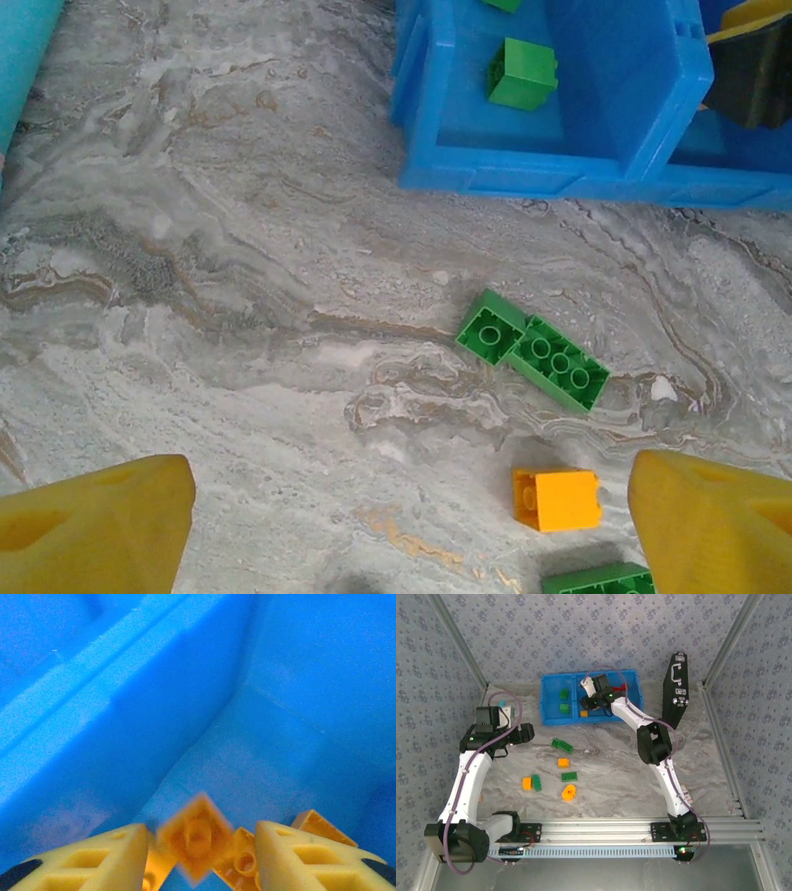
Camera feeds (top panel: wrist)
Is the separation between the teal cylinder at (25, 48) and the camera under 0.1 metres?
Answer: no
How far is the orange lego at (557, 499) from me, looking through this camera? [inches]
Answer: ~10.9 inches
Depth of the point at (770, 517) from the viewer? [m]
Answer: ~0.068 metres
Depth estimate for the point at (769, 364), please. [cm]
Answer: ~37.1 centimetres
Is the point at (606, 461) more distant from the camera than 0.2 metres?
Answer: yes
